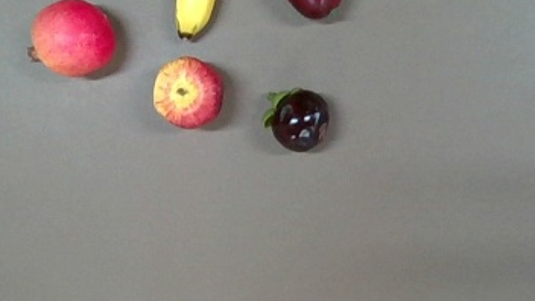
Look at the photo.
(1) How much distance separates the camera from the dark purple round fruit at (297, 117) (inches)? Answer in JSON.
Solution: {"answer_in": 22.4}
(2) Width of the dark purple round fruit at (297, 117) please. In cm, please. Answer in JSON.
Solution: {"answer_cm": 6.3}
